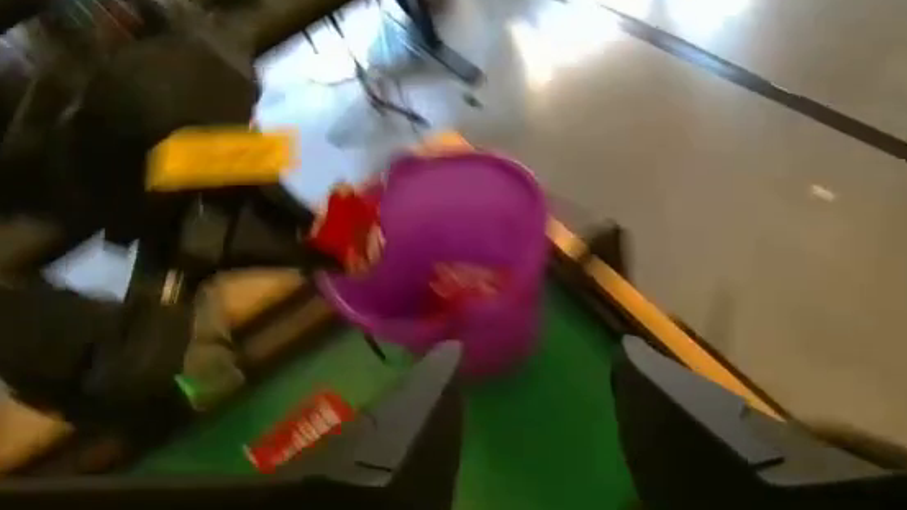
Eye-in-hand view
[INFO] the round purple plastic bucket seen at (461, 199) fingertip range: 34 centimetres.
[INFO] vertical aim offset for the red packet seen at (323, 412), gripper frame: 21 centimetres down.
[INFO] side offset from the jaws to the red packet seen at (323, 412): 16 centimetres to the left.
